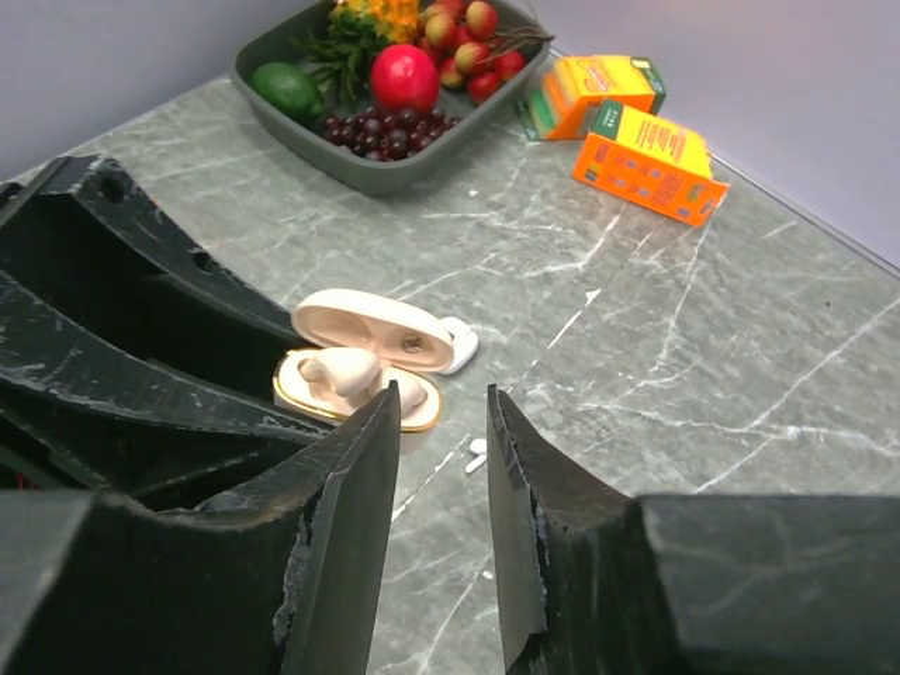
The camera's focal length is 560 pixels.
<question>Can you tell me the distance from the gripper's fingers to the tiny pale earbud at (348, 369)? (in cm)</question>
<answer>around 3.5 centimeters</answer>
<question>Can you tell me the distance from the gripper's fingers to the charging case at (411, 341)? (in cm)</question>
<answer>around 3.8 centimeters</answer>
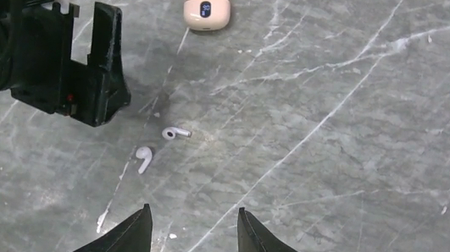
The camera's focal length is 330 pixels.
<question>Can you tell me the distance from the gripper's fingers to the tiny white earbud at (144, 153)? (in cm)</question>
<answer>around 24.4 centimeters</answer>
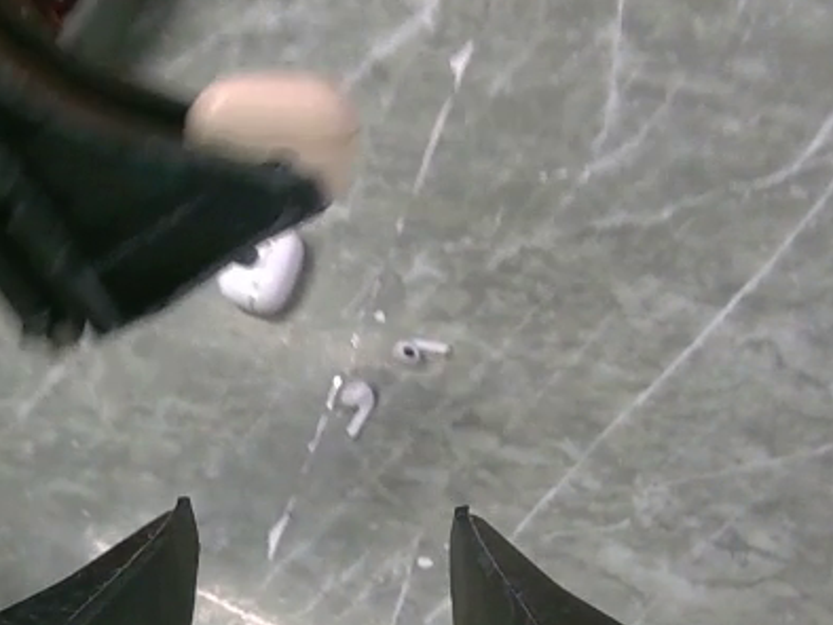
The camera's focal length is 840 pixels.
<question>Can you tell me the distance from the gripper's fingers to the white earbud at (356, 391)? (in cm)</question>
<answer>around 32.7 centimeters</answer>
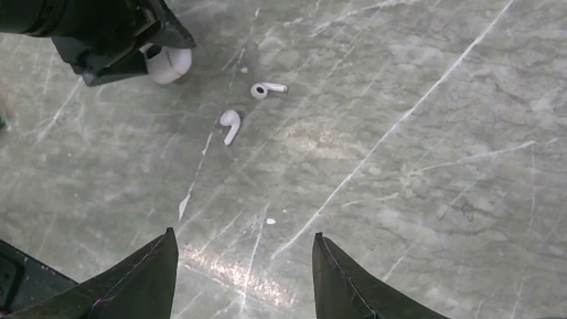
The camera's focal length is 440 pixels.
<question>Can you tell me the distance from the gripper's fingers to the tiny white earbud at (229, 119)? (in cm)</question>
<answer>around 26.0 centimeters</answer>
